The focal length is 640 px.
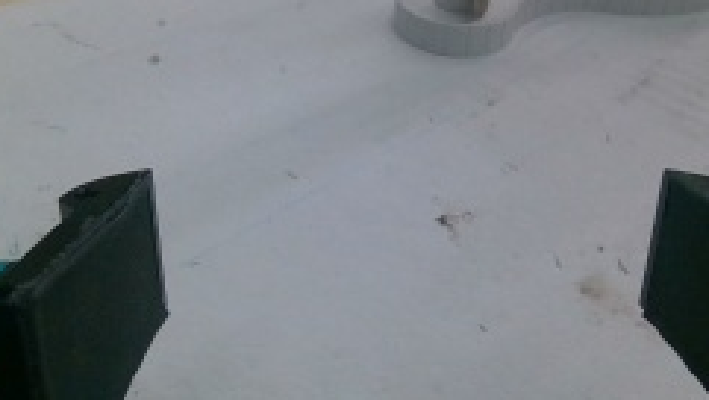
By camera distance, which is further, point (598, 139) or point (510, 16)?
point (510, 16)

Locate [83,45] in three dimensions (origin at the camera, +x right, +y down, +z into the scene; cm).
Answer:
(-12.4, -7.1, 29.1)

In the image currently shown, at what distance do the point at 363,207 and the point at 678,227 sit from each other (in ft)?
0.428

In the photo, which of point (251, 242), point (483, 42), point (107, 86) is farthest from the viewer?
point (483, 42)

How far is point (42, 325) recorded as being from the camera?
0.225 feet

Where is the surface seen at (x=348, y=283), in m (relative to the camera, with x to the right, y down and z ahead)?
(-0.002, 0.026, 0.196)

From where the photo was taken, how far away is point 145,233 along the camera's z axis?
0.098 metres

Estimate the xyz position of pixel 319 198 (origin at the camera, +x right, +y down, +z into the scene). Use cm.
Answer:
(-1.2, -0.1, 22.3)

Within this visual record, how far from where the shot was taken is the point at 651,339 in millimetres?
186

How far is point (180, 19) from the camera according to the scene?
313 millimetres

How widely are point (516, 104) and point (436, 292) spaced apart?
110mm

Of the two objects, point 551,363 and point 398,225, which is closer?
point 551,363

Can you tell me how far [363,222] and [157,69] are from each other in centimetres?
12.7

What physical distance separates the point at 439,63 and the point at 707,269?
213 mm

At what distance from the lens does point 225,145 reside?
24.3cm

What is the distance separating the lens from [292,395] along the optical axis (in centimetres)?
16.8

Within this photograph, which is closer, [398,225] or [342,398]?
[342,398]

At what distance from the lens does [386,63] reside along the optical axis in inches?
11.41

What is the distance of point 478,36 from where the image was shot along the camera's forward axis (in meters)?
0.292

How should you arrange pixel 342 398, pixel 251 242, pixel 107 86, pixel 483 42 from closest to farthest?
pixel 342 398 < pixel 251 242 < pixel 107 86 < pixel 483 42

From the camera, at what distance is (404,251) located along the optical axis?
0.207 metres

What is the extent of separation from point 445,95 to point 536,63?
0.177 feet

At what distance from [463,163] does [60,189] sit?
14.5 centimetres
